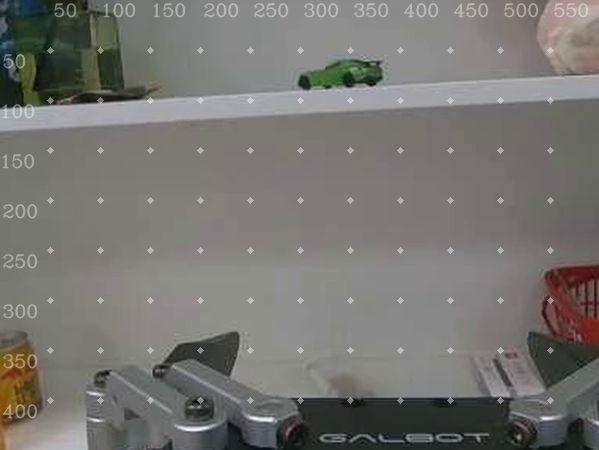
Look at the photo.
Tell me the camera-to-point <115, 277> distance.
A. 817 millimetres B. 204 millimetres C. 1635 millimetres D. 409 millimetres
A. 817 millimetres
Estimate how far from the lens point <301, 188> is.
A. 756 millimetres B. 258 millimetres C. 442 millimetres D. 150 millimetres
A. 756 millimetres
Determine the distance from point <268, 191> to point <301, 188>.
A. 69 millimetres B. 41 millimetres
B. 41 millimetres
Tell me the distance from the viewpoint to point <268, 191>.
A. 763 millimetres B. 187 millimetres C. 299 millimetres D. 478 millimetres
A. 763 millimetres
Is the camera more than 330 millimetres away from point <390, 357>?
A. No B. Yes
B. Yes
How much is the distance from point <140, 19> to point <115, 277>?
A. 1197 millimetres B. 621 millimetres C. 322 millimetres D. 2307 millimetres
C. 322 millimetres
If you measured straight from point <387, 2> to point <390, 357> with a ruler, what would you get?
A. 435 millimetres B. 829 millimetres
A. 435 millimetres
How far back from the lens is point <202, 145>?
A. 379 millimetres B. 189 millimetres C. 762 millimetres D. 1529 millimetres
C. 762 millimetres
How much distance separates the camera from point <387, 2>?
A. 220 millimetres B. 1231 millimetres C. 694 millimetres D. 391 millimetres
C. 694 millimetres
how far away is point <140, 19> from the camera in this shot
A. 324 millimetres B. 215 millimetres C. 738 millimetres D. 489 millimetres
C. 738 millimetres
